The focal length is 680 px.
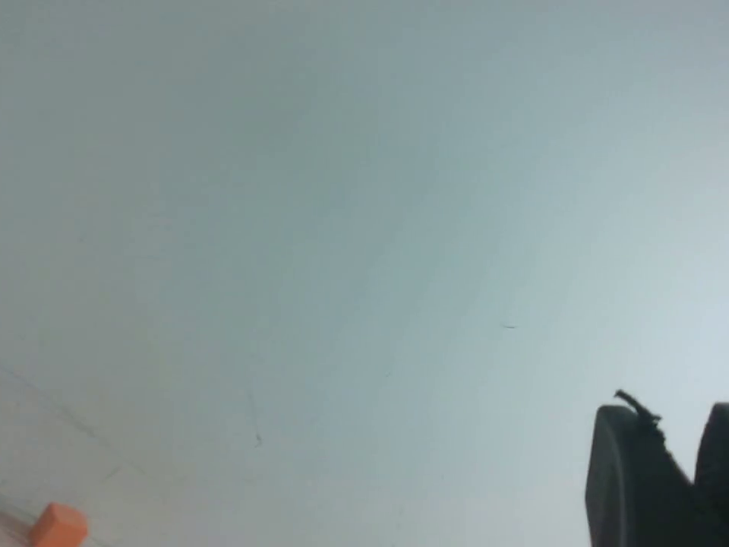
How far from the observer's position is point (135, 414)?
71.0cm

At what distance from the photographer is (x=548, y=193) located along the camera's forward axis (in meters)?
0.746

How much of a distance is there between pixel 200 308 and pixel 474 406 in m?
0.330

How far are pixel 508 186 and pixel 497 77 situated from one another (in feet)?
0.371

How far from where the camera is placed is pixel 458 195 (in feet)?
2.365

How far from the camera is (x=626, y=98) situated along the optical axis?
29.20 inches

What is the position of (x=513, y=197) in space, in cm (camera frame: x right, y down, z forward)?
(16.2, -8.3, 73.7)

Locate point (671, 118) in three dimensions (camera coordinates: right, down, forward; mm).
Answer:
(347, -176, 761)

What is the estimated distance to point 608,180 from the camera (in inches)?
29.92

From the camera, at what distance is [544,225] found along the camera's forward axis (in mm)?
755

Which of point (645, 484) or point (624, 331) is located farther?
point (624, 331)

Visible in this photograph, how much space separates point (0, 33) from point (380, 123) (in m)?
0.335

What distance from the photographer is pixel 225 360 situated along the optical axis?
0.711m

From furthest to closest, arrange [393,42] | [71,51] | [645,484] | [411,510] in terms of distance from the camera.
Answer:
1. [411,510]
2. [393,42]
3. [71,51]
4. [645,484]

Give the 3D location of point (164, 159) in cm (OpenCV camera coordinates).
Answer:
(-18.4, -10.5, 64.8)

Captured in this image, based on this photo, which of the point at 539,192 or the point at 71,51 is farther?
the point at 539,192

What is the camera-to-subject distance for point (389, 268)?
725 millimetres

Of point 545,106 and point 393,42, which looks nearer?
point 393,42

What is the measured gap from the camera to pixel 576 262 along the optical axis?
776 mm

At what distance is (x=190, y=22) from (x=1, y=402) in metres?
0.400

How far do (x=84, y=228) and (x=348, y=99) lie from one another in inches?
10.73

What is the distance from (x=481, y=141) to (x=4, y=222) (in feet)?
1.500

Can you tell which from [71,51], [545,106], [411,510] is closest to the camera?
[71,51]
